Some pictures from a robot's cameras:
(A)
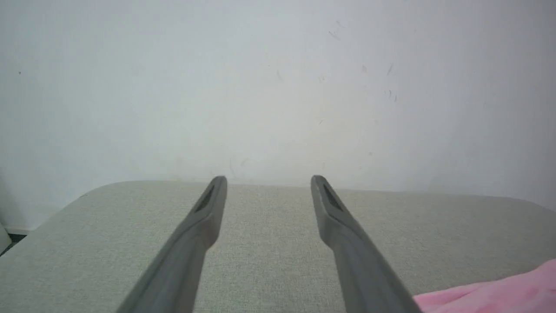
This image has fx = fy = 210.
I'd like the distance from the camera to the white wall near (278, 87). Roughly 518 millimeters from the viewpoint.
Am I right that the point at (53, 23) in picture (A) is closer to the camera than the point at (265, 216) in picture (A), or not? No.
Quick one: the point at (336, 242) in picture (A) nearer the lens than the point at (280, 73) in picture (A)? Yes.
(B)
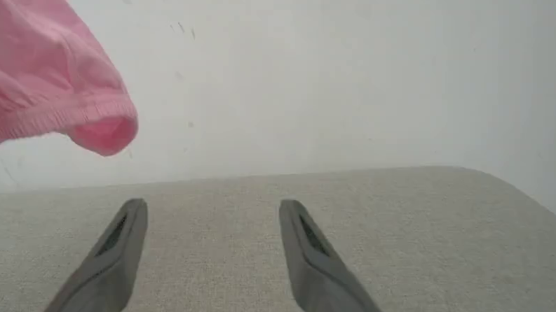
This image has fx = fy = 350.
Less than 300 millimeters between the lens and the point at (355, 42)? No.
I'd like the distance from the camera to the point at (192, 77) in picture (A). The point at (192, 77) in picture (A) sits about 506 millimeters away.
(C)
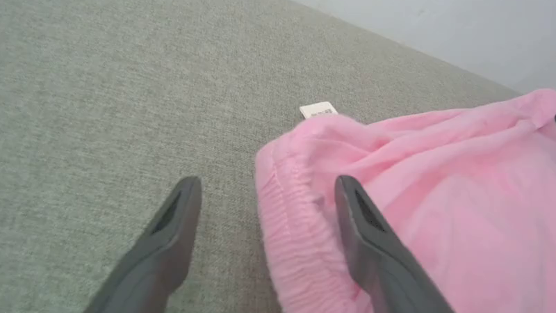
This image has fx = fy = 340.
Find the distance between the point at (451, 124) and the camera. Depth: 191 millimeters.
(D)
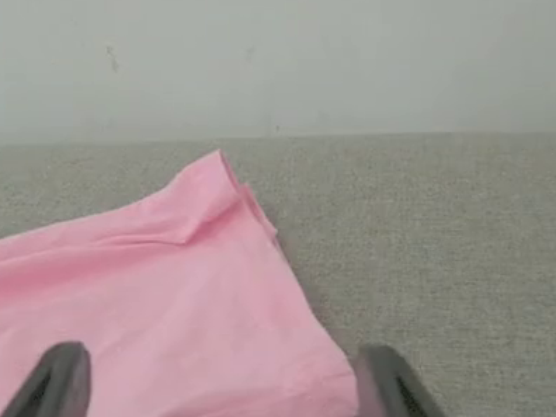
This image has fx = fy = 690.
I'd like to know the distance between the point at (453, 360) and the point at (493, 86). Somewhere around 313 millimeters.
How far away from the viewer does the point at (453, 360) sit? Around 240 millimeters.
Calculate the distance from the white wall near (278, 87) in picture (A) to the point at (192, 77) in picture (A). Around 204 millimeters, point to point.
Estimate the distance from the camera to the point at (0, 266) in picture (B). Somewhere near 290 millimeters.
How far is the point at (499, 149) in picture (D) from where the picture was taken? It's roughly 371 millimeters from the lens.
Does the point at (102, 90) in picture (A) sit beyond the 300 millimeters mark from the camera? Yes.
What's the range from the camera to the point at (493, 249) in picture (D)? That's 292 millimeters.
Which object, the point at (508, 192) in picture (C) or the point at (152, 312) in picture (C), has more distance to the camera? That would be the point at (508, 192) in picture (C).
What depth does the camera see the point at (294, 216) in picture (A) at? It's 358 millimeters away.
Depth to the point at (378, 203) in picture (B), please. Roughly 403 millimeters.
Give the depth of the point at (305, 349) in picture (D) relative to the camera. 227 millimeters, roughly.
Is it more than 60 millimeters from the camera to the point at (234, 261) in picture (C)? Yes.
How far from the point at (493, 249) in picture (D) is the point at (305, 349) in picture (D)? About 106 millimeters.
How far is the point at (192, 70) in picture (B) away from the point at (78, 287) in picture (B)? Just about 529 millimeters.
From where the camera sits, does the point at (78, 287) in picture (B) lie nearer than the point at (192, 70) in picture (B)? Yes.
